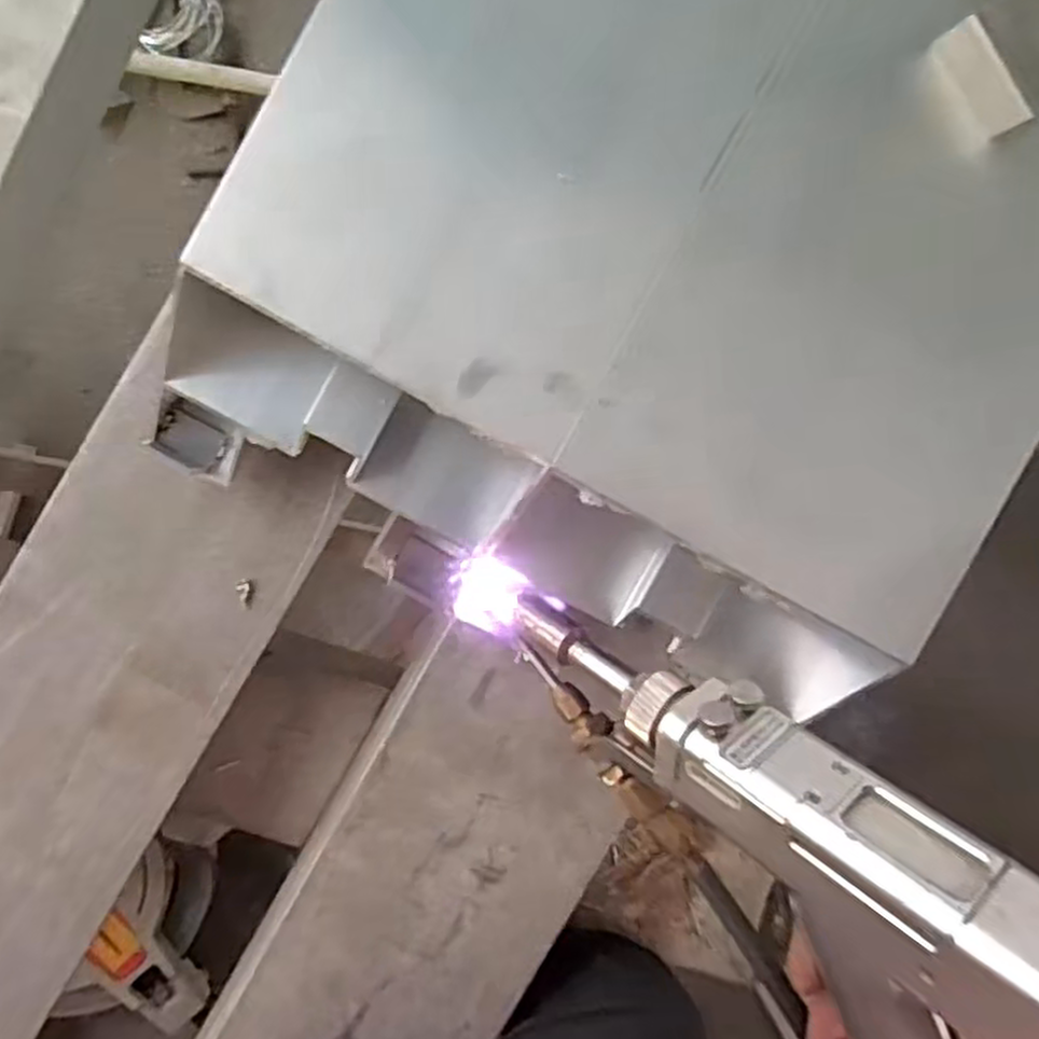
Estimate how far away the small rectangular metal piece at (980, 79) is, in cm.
27.9
